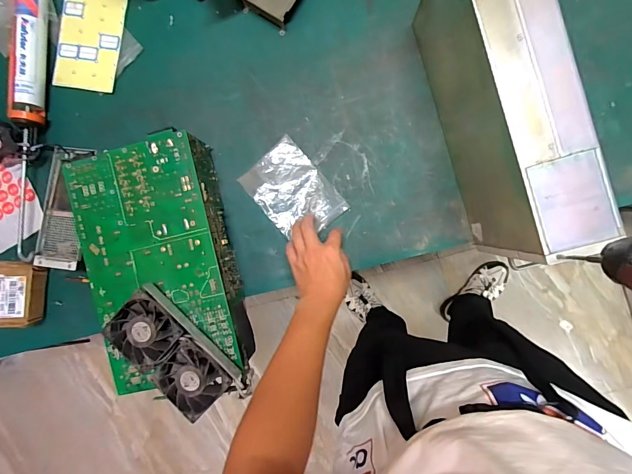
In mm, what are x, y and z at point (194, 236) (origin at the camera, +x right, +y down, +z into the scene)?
(-187, -1, 532)

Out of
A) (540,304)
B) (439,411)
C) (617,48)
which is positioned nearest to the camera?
(439,411)

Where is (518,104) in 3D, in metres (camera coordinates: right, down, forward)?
(0.223, -0.148, 0.415)

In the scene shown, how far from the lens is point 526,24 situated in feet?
1.35

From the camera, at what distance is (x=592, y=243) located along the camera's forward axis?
1.359 feet

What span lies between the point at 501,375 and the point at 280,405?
0.891 feet

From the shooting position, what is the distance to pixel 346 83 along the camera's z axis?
0.62 metres

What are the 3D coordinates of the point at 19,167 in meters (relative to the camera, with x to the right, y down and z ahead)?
(-0.576, -0.135, 0.652)

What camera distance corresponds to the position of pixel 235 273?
616mm

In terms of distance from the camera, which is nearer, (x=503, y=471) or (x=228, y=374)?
(x=503, y=471)

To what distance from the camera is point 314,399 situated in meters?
0.44

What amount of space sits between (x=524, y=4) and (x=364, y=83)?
0.26m

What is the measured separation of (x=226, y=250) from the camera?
0.59m

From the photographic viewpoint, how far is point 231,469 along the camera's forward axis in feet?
1.15

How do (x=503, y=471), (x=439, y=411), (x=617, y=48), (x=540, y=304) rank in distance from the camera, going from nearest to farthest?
(x=503, y=471)
(x=439, y=411)
(x=617, y=48)
(x=540, y=304)

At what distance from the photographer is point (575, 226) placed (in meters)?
0.42

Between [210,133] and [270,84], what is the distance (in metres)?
0.14

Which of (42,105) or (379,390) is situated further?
(42,105)

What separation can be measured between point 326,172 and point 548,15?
1.146 feet

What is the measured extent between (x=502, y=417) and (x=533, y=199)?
23.2 centimetres

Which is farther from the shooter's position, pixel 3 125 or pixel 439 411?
pixel 3 125

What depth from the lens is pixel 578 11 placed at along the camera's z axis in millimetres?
596

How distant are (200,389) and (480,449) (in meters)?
0.36
